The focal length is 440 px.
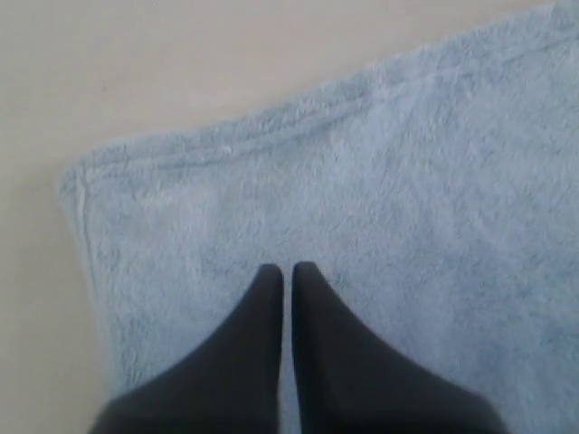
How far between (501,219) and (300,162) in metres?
0.094

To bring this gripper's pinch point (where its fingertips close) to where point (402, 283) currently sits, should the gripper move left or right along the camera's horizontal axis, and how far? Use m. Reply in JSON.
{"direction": "right", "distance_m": 0.047}

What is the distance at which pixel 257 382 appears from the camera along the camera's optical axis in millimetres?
62

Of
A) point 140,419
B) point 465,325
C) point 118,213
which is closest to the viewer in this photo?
point 140,419

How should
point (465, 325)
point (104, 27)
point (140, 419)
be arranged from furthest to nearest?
1. point (104, 27)
2. point (465, 325)
3. point (140, 419)

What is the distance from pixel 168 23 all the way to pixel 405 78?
0.149 meters

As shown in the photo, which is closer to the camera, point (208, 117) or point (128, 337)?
point (128, 337)

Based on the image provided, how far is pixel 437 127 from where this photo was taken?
0.696ft

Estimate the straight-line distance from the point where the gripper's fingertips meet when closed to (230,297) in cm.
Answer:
9.0

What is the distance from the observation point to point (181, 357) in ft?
0.645

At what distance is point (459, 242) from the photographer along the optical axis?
193 millimetres

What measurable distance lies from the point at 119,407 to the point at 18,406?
0.192m

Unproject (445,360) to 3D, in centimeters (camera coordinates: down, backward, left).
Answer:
(6.4, -17.7, -6.2)

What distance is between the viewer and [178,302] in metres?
0.206

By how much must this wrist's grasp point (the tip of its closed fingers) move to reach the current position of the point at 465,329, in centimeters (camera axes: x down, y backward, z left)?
(2.1, -6.1, -7.0)

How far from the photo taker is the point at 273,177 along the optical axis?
221 mm

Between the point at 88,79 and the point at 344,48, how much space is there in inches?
5.96

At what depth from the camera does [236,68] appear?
0.838 feet

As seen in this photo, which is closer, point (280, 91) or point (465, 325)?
point (465, 325)

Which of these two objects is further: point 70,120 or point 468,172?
point 70,120

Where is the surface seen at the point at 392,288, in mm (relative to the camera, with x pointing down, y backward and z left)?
(40, -192, -45)

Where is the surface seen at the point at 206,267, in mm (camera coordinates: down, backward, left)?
(33, -211, 38)

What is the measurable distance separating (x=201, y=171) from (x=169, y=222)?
3.1cm

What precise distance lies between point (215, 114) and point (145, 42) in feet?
0.235

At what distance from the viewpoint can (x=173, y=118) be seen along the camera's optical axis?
0.814 ft

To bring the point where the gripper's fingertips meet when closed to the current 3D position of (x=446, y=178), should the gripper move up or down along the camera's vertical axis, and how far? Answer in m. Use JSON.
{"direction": "up", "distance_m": 0.040}

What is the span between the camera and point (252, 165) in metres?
0.226
